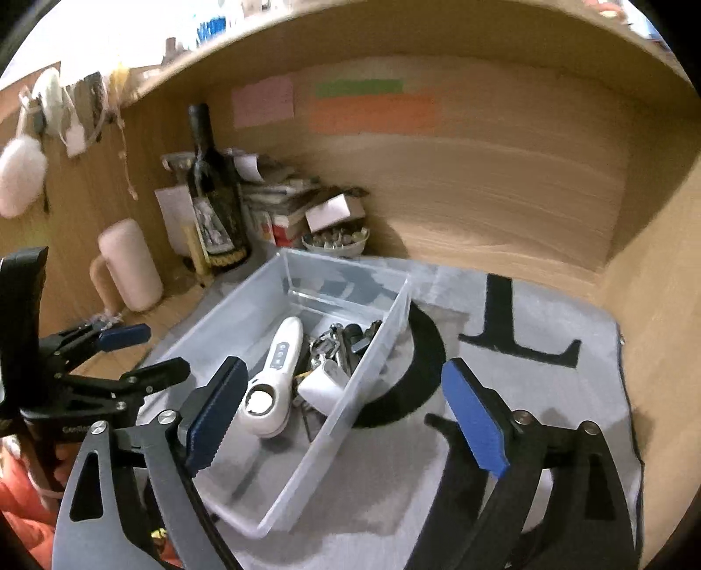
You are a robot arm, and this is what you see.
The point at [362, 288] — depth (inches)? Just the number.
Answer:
11.9
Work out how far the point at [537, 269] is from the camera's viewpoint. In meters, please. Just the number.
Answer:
0.360
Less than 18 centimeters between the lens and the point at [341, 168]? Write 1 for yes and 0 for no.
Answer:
0
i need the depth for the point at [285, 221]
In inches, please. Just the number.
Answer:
15.6
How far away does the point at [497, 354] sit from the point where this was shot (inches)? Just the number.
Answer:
10.4
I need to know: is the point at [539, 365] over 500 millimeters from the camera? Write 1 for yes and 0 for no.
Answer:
0
